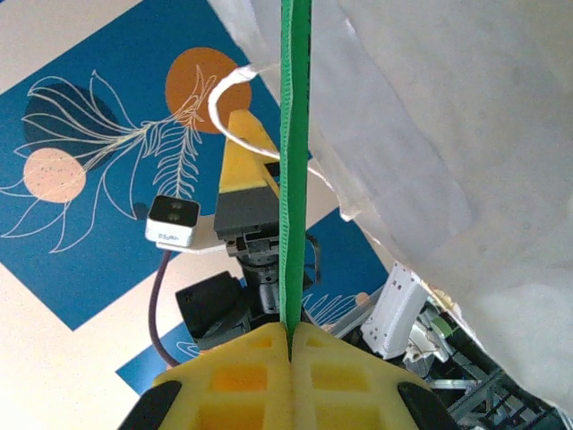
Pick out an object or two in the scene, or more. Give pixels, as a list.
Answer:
- green strip (288, 133)

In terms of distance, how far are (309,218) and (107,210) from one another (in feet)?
1.332

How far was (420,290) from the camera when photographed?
48.4 cm

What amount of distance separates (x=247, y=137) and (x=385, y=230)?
7.39 inches

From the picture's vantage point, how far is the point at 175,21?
0.640 m

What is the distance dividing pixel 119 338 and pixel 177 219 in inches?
21.84

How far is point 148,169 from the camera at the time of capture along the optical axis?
67.9 cm

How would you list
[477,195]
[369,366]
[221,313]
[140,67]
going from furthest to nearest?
[140,67] > [221,313] > [477,195] > [369,366]

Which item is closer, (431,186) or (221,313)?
(431,186)

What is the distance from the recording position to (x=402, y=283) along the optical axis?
1.614ft

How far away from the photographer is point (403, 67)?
159mm

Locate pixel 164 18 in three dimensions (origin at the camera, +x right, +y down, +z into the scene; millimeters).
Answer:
(-219, -358, 635)

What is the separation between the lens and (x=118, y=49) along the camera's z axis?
62.9cm

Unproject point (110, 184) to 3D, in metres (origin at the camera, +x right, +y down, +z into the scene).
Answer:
(-0.333, -0.059, 0.669)

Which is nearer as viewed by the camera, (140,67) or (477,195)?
(477,195)

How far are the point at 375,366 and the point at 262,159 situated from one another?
207 mm

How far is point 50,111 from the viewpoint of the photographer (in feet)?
2.048

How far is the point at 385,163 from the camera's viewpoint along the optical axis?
0.158m
